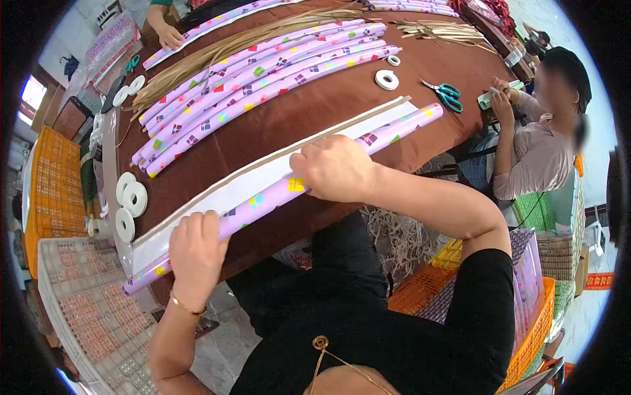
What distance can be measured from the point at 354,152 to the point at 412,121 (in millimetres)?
136

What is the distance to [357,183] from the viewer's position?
23.7 cm

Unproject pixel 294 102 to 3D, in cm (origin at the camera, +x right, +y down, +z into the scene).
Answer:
(-4.3, -19.6, 39.0)

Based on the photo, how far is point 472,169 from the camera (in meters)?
0.64

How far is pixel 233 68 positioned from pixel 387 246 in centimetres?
114.3

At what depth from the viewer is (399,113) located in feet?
1.18

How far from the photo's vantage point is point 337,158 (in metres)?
0.23

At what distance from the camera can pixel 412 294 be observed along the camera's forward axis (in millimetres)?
935

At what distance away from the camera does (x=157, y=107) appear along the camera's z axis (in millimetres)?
343

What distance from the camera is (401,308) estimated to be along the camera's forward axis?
0.86 metres

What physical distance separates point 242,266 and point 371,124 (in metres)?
0.37

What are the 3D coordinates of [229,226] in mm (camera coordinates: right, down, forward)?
(-111, 38, 244)

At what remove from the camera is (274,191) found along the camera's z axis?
25.4 centimetres

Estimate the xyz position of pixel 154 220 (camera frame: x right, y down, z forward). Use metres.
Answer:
(-0.355, 0.053, 0.338)

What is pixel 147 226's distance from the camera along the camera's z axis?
33.4cm

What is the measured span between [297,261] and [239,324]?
0.79 m

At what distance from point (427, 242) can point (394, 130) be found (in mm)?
1133

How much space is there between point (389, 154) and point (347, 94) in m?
0.16
